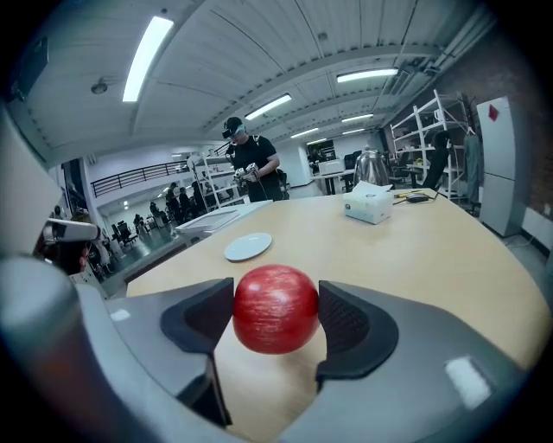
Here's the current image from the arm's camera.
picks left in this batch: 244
Query: whether the spot at (x=291, y=108) is farther from the viewer than the spot at (x=261, y=247)
Result: Yes
Query: Find the distance between the spot at (x=172, y=240) and the camera. Report lengths in metres.
Result: Depth: 2.41 metres.
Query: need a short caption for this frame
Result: A gripper holds a round red fruit over a wooden table in a busy workshop.
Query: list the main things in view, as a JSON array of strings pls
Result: ["red apple", "gripper", "plate", "tissue box", "table", "person", "shelving", "ceiling lights"]
Query: Is the spot at (x=198, y=139) further away from the camera than the spot at (x=335, y=197)?
Result: Yes
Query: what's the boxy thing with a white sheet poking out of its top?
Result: It's a box of tissues.
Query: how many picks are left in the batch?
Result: 244 picks
Query: Checking: how far is the plate near (x=248, y=247) from my camera right now (metres)?
Result: Roughly 0.39 metres from the viewpoint.
